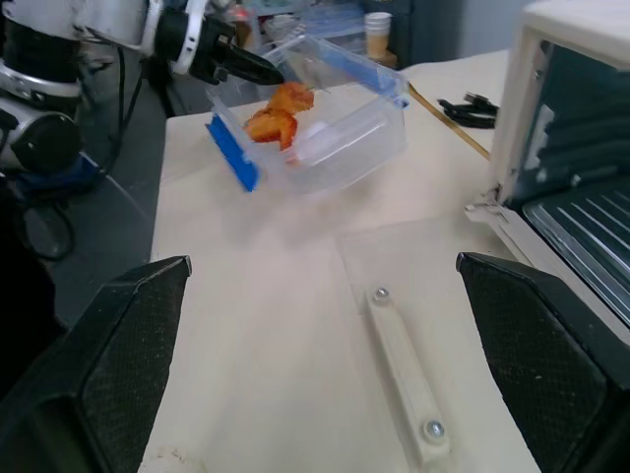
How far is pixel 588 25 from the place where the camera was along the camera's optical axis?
8.24 inches

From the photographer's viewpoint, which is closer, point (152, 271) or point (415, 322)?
point (152, 271)

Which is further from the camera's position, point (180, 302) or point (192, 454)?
point (192, 454)

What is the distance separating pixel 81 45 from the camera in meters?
0.347

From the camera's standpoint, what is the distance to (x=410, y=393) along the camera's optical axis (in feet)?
0.797

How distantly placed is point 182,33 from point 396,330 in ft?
1.068

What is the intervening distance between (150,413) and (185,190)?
41.1 centimetres

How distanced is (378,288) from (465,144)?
0.840 ft

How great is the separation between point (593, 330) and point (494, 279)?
0.024 m

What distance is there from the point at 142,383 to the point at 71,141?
36.6 cm

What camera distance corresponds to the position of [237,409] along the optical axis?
257 millimetres

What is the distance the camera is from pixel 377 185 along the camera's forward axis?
42.7 centimetres

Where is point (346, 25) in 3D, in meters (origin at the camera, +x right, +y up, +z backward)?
(0.106, 0.589, -1.091)

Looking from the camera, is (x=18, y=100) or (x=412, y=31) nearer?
(x=18, y=100)

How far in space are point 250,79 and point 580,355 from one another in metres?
0.424

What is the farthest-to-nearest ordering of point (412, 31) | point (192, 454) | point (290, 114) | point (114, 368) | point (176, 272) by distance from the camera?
point (412, 31), point (290, 114), point (192, 454), point (176, 272), point (114, 368)

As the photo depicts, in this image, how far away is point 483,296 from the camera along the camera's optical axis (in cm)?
9.0

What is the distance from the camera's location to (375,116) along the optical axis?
32.9cm

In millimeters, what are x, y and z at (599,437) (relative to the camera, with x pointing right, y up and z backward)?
(44, -30, -57)

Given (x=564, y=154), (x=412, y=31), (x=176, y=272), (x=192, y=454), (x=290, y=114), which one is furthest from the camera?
(x=412, y=31)

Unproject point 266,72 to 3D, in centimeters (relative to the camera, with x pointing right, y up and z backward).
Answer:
(-4.6, 17.5, -42.0)

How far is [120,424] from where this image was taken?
0.210ft

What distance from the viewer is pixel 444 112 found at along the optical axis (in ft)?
1.730
